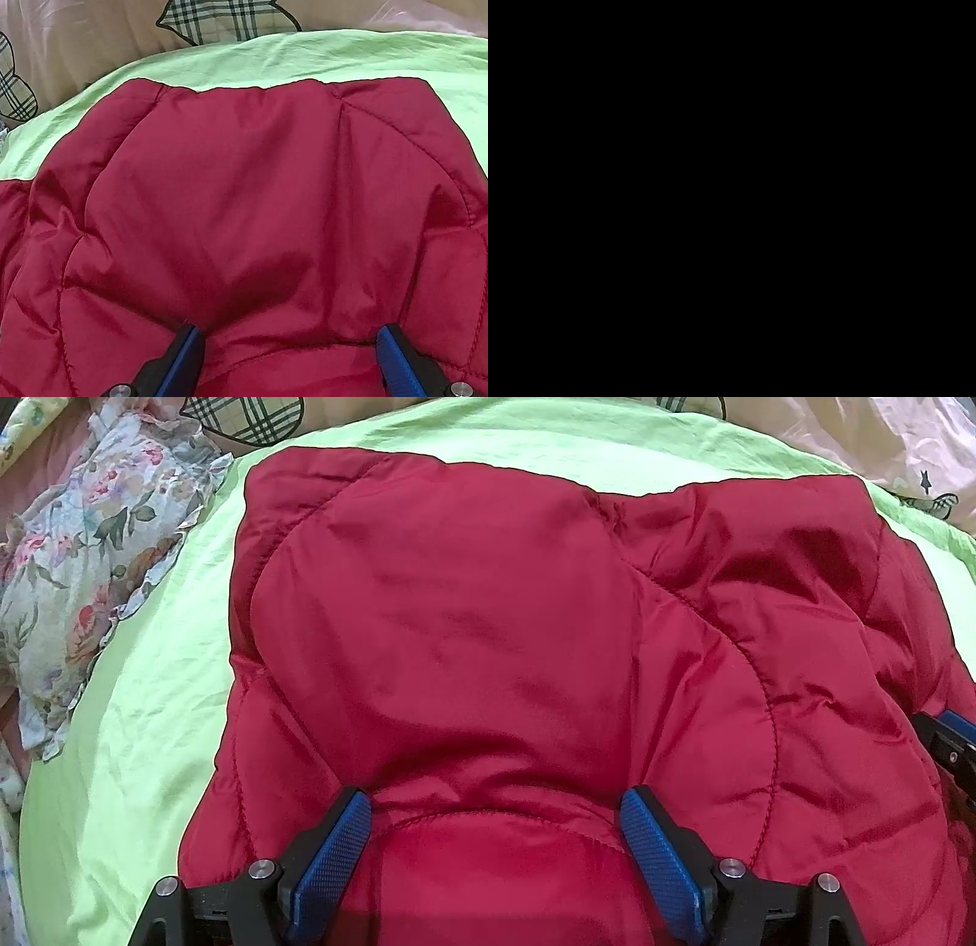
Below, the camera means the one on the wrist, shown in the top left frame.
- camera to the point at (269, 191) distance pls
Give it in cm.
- Approx. 12.2 centimetres.
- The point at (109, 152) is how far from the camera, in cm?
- Approx. 15.5 centimetres.
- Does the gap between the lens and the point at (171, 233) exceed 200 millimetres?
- Nope.
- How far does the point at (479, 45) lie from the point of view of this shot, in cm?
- Approx. 27.0 centimetres.
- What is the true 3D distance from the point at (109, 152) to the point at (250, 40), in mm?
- Approx. 293 millimetres.
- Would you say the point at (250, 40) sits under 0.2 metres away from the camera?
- Nope.
